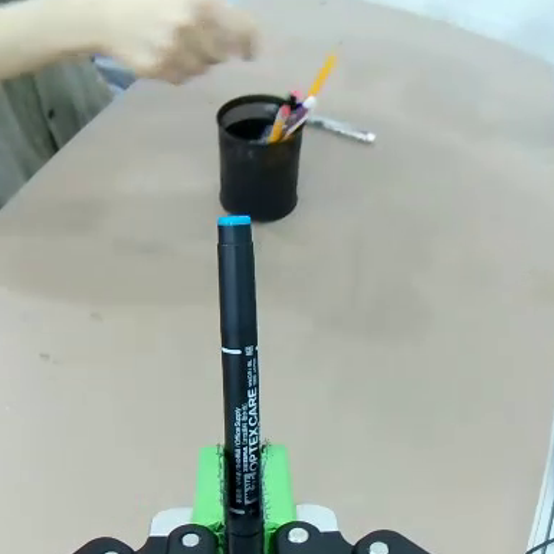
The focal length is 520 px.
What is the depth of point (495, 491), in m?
0.356
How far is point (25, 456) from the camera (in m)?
0.382
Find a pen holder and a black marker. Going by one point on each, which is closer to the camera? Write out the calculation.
Pen holder: at (258, 167), depth ≈ 44.7 cm
Black marker: at (235, 232), depth ≈ 11.7 cm
Depths: 11.7 < 44.7
Closer to the camera: black marker
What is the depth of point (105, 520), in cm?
35.6
